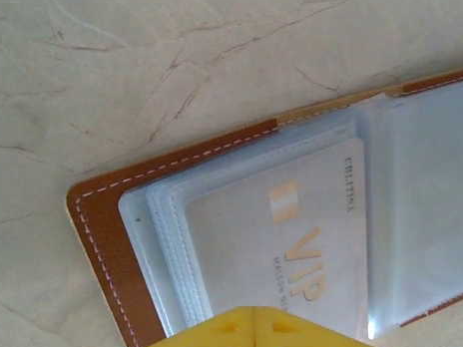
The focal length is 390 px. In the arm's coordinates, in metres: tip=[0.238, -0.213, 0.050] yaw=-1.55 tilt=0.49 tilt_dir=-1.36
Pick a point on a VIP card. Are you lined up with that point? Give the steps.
VIP card: at (282, 238)
Going straight down, the gripper lands at: (222, 284)
Gap right in the picture ≈ 0.018 m
Gap up in the picture ≈ 0.010 m
Picture right, in the arm's axes = (cos(yaw), sin(yaw)) = (cos(-1.55), sin(-1.55)) = (0.021, -1.000)
Picture up, in the arm's axes = (-sin(yaw), cos(yaw)) = (1.000, 0.021)
Move = gap right · picture right + gap up · picture up = 0.018 · (0.021, -1.000) + 0.010 · (1.000, 0.021) = (0.010, -0.018) m
Target = tip + move = (0.238, -0.213) + (0.010, -0.018) = (0.248, -0.231) m
Distance to move = √(0.010² + (-0.018)²) = 0.021 m
Lined up (within 0.02 m)? 0.021 ≥ 0.02, so no
